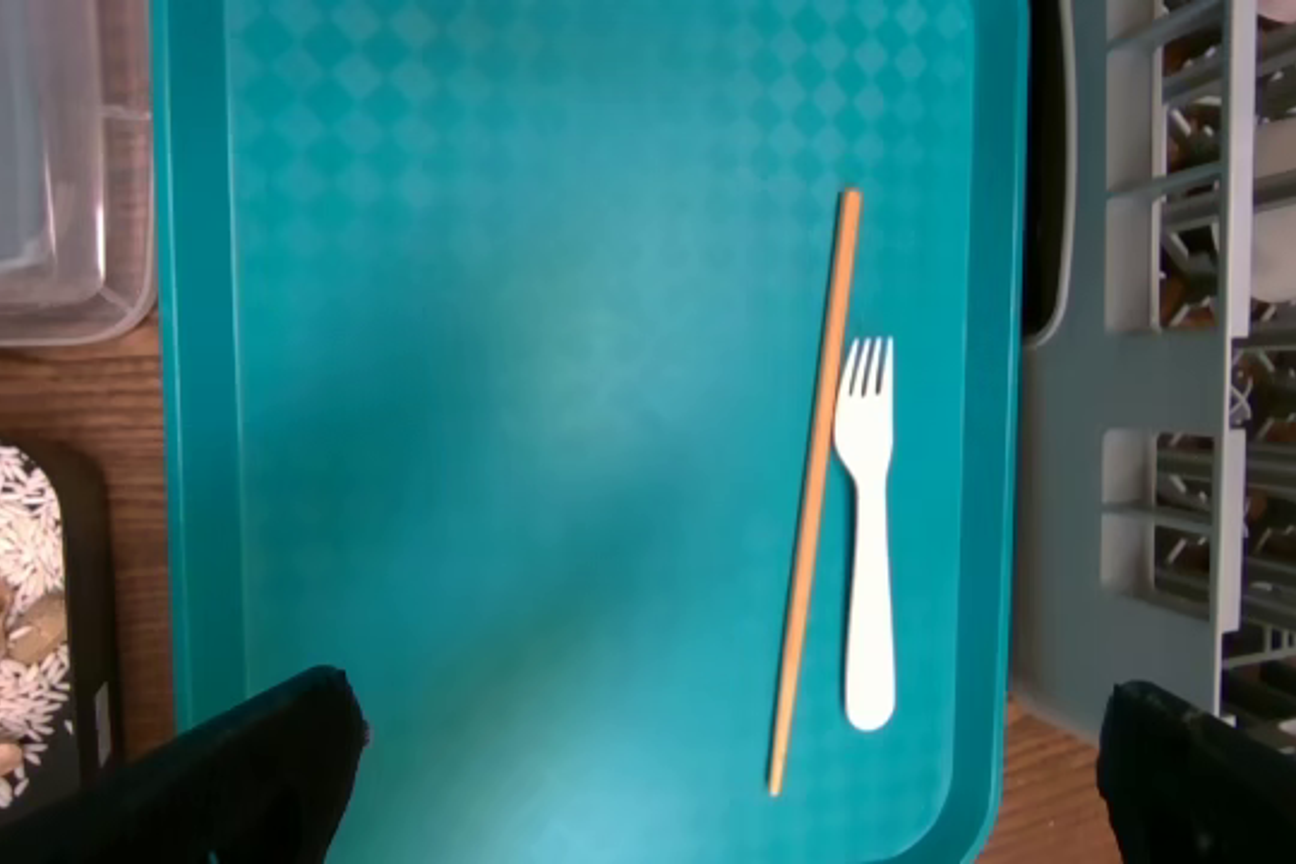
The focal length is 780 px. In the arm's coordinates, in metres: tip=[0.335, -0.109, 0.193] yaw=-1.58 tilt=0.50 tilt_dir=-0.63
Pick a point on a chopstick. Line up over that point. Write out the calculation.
Chopstick: at (838, 296)
Going straight down, the gripper lands at: (564, 499)
Offset right in the picture ≈ 0.105 m
Offset up in the picture ≈ 0.077 m
Picture right, in the arm's axes = (cos(yaw), sin(yaw)) = (cos(-1.58), sin(-1.58)) = (-0.009, -1.000)
Picture up, in the arm's axes = (-sin(yaw), cos(yaw)) = (1.000, -0.009)
Move = offset right × picture right + offset up × picture up = 0.105 × (-0.009, -1.000) + 0.077 × (1.000, -0.009) = (0.076, -0.106) m
Goal = tip + move = (0.335, -0.109) + (0.076, -0.106) = (0.411, -0.215) m
Distance to move = √(0.076² + (-0.106)²) = 0.130 m
Lined up already (within 0.02 m)? 0.130 ≥ 0.02, so no
